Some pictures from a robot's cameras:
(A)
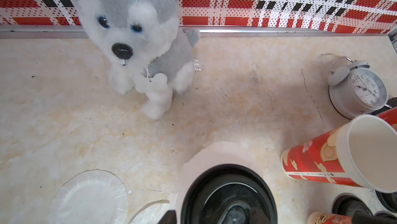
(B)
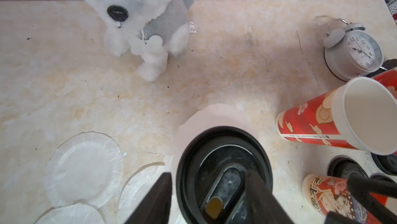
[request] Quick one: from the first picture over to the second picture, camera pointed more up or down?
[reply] Down
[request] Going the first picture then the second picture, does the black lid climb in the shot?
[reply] Yes
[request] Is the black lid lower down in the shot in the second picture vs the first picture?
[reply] No
